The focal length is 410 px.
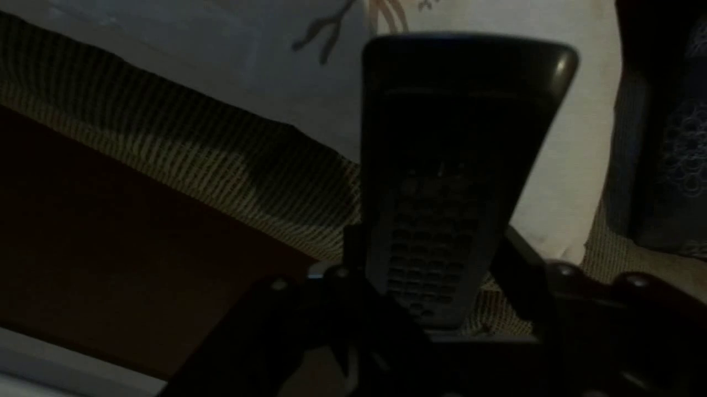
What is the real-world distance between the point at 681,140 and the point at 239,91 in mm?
444

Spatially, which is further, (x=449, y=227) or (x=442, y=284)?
(x=442, y=284)

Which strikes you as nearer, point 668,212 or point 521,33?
point 521,33

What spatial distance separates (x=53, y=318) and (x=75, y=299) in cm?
2.6

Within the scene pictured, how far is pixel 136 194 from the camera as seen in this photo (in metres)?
0.490

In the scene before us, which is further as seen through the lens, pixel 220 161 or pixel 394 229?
pixel 220 161

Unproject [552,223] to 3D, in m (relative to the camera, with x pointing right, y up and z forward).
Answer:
(0.109, -0.012, 0.226)

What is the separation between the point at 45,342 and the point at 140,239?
0.135m

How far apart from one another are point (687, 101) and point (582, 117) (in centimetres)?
30.2

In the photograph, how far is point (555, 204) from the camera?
0.224m

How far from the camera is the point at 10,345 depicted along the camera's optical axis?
0.388m

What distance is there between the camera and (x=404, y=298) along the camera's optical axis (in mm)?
167

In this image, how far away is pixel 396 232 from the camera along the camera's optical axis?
0.460 ft

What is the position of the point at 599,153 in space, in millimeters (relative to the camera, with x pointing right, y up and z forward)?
(138, 28, 231)

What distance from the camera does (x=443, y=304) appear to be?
0.168 metres

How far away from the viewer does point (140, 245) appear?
1.580ft

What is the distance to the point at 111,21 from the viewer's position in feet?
0.496

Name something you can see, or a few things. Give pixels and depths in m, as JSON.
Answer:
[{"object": "black remote", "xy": [442, 138], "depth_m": 0.110}]
